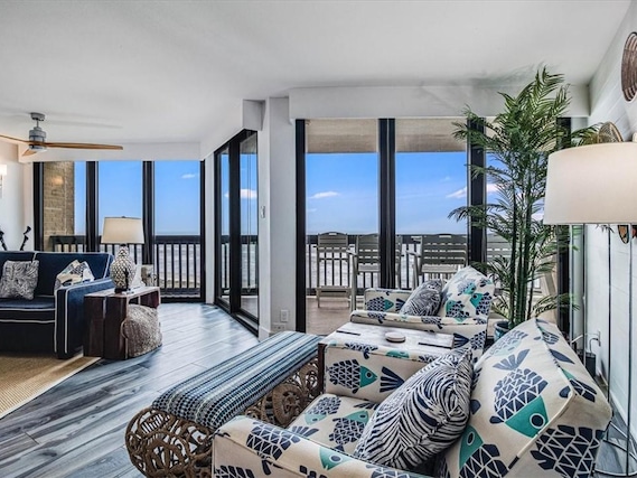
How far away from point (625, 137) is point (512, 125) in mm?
692

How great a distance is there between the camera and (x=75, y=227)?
6.26 m

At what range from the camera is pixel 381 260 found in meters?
3.95

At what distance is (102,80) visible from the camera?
350cm

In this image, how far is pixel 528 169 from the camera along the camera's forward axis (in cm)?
296

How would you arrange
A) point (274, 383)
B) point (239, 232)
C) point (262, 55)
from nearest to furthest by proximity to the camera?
1. point (274, 383)
2. point (262, 55)
3. point (239, 232)

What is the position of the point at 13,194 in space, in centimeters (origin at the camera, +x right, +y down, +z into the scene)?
(-471, -69, 588)

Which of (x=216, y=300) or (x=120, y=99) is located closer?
(x=120, y=99)

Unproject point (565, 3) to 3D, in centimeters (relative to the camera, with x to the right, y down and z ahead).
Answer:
(153, -145, 242)

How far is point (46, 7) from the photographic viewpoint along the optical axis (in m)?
2.35

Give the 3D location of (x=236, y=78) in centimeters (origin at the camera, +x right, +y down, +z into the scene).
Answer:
(-75, -146, 352)

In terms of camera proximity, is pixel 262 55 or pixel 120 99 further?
pixel 120 99

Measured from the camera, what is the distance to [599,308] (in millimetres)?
3128

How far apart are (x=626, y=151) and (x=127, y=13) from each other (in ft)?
9.37

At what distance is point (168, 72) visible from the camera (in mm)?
3362

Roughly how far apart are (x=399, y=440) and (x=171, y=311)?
196 inches

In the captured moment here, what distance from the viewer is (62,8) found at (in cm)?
237

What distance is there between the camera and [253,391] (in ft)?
5.35

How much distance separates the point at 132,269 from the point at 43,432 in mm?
1753

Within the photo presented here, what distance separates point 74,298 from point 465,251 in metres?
3.71

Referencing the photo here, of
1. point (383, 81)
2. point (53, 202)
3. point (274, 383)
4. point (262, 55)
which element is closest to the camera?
point (274, 383)

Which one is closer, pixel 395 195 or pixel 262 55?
pixel 262 55

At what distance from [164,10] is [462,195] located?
2988 mm
